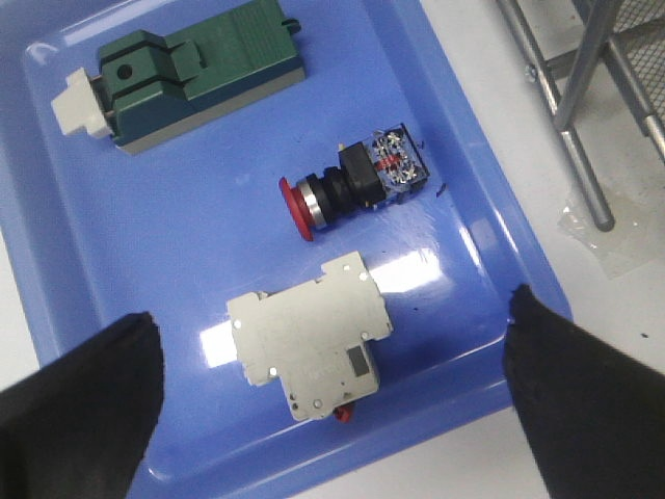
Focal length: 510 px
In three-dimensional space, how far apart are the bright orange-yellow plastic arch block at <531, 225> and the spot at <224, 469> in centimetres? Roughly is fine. I'd need a view that shows the bright orange-yellow plastic arch block, and this one doesn't.
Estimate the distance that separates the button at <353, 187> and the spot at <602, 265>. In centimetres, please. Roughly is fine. 14 cm
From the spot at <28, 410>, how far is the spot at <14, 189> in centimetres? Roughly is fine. 27 cm
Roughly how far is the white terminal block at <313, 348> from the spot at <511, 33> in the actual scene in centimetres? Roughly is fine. 20 cm
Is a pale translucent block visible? No
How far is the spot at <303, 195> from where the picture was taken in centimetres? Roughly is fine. 26 cm
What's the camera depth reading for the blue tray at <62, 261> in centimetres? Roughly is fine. 30 cm
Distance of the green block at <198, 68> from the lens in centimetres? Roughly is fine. 29 cm
